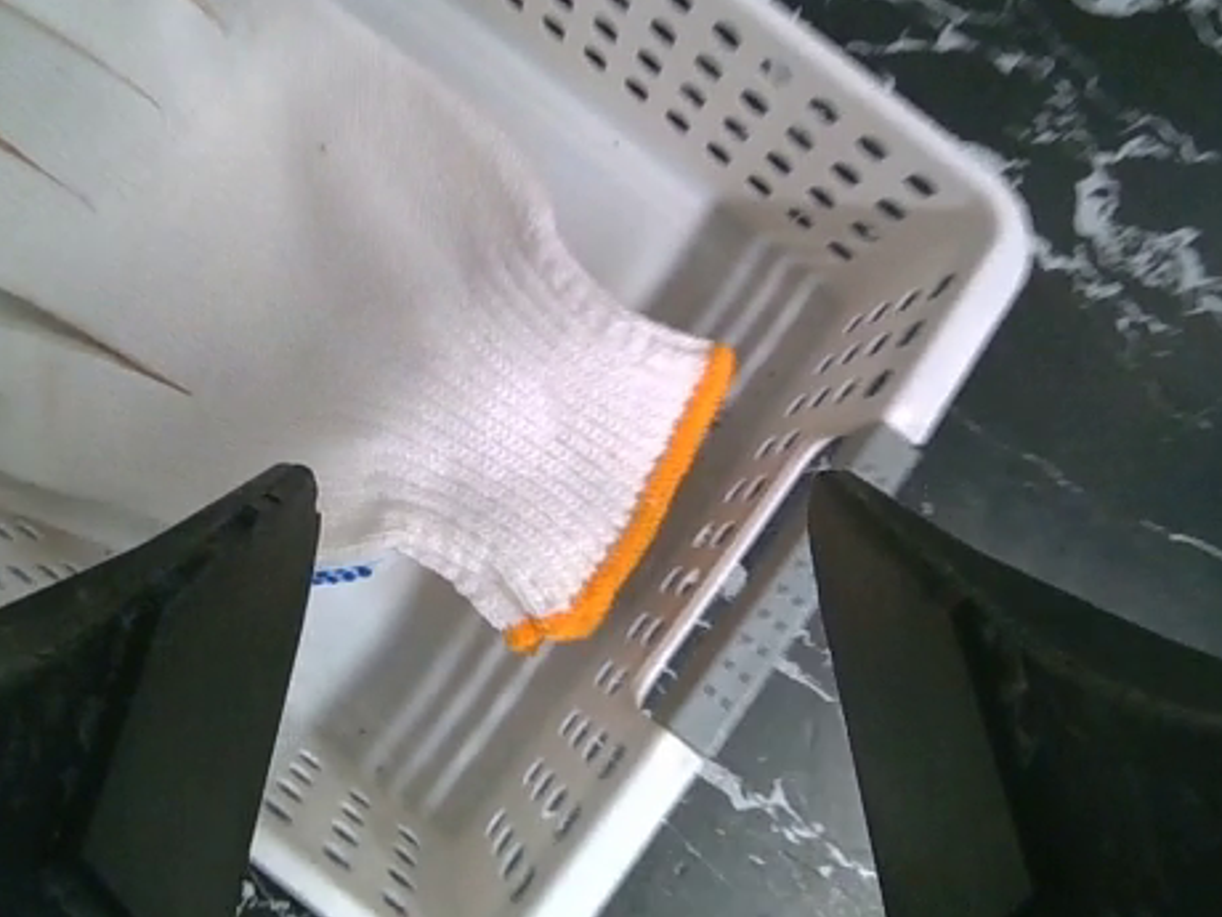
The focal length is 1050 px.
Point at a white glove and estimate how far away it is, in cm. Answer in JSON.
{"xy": [277, 245], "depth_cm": 25.5}
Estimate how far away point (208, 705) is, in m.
0.107
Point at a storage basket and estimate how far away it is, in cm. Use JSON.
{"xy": [466, 793], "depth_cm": 27.6}
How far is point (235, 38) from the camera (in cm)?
25.7
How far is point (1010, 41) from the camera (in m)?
0.344
